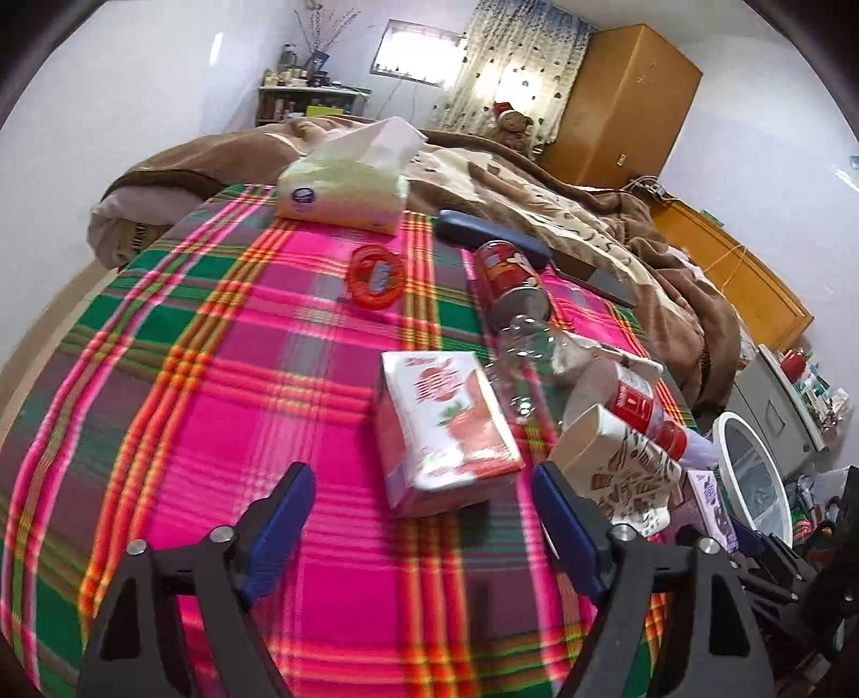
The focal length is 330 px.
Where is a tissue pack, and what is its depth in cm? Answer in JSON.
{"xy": [343, 194], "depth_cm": 28.4}
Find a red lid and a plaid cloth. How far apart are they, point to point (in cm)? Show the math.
Red lid: at (375, 274), depth ~ 22.0 cm
Plaid cloth: at (214, 403), depth ~ 14.4 cm
Gap in the image plane ~ 11.2 cm
Depth gap = 22.0 - 14.4 = 7.6 cm
Total distance = sqrt(gap in the image plane**2 + depth gap**2) = sqrt(11.2**2 + 7.6**2) = 13.5 cm
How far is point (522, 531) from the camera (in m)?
0.149
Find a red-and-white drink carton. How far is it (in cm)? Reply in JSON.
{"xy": [445, 423], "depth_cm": 13.9}
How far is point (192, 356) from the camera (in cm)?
15.7
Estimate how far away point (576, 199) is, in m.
1.317
